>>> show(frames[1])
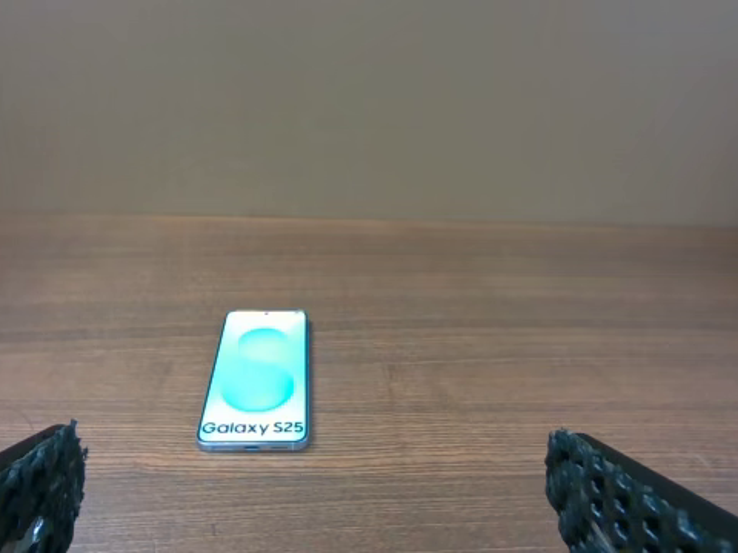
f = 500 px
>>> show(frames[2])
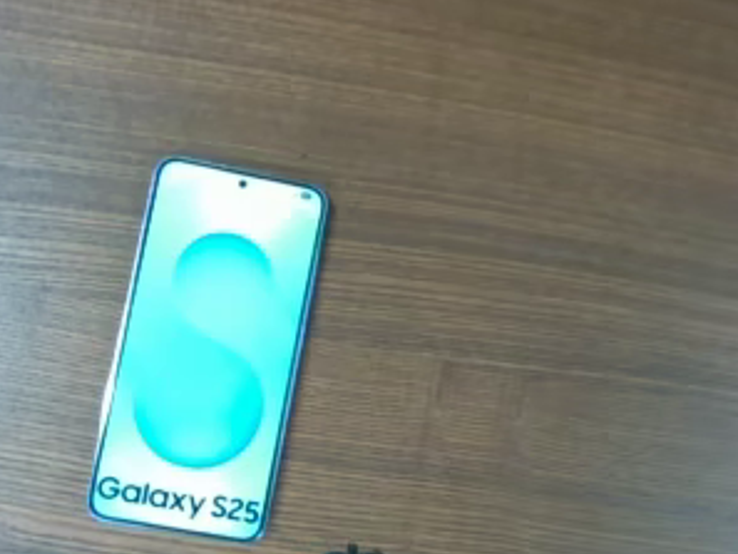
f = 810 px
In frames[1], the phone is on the left.
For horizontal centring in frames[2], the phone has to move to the right.
